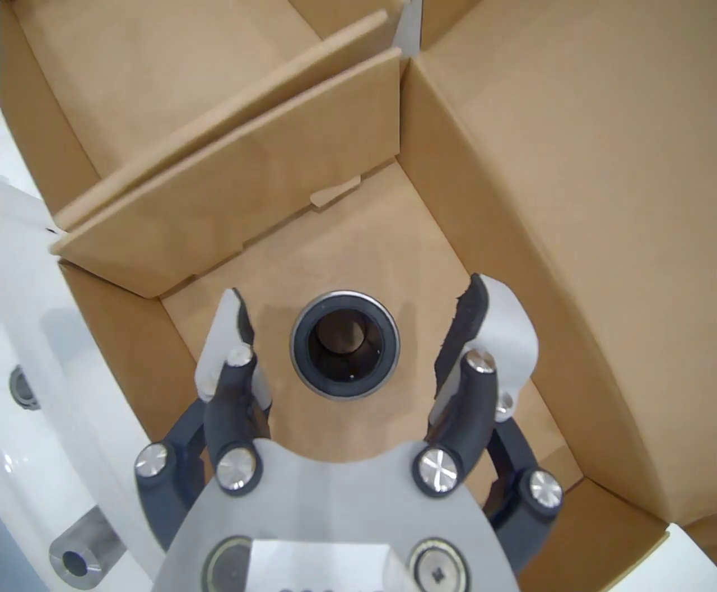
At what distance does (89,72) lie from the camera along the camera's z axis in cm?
18.9

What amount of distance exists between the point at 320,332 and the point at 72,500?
9.15 inches

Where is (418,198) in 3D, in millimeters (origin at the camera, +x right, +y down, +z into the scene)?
(47, -59, 184)

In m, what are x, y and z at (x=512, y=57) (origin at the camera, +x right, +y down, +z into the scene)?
(0.069, -0.096, 0.105)

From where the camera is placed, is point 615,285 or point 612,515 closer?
point 615,285

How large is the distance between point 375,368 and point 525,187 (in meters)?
0.10

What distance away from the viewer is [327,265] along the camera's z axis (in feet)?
0.60

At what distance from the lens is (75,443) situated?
0.592ft

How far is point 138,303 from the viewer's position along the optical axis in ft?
0.54

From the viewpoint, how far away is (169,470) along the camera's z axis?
0.07 meters

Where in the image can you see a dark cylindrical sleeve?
[344, 357]

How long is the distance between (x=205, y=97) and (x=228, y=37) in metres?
0.05

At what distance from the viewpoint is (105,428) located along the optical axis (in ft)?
0.60

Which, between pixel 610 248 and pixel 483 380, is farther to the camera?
pixel 610 248

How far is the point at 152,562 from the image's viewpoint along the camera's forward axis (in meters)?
0.18

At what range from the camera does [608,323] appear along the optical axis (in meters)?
0.11

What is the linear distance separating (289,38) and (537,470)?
281 mm

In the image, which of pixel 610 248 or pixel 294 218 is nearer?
pixel 610 248
